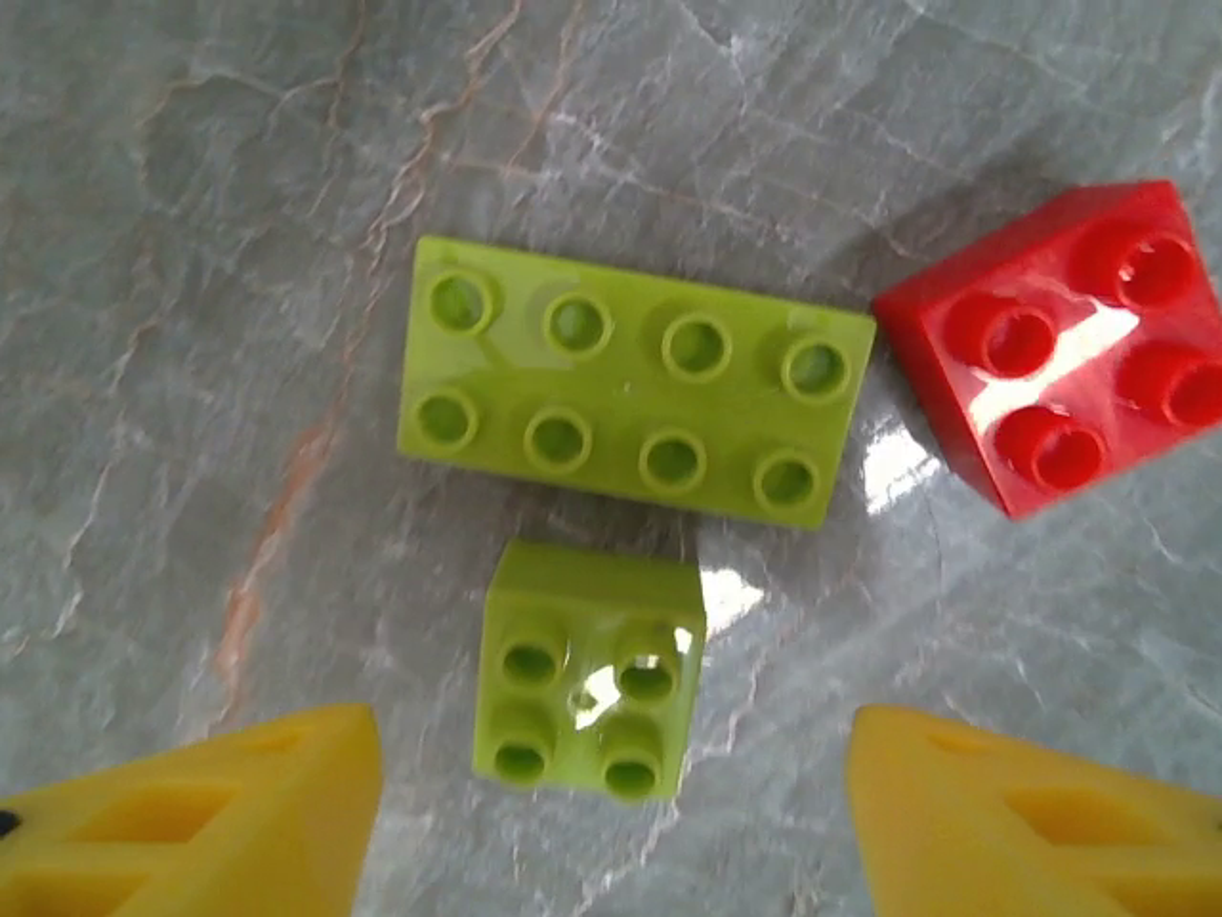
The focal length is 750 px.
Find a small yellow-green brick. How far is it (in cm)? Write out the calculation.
Pixel: (587, 671)
Edges: (573, 788), (604, 553)
Apparent span = sqrt((604 - 573)^2 + (788 - 553)^2) = 237 px
Physical span: about 3.6 cm
Depth = focal length * physical span / apparent span = 750 * 3.6 / 237 = 11.4 cm
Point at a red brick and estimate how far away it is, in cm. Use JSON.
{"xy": [1058, 344], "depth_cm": 9.1}
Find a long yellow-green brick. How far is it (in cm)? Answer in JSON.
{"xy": [634, 379], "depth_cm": 10.3}
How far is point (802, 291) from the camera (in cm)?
10.9
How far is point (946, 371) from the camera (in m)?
0.09
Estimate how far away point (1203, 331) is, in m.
0.09
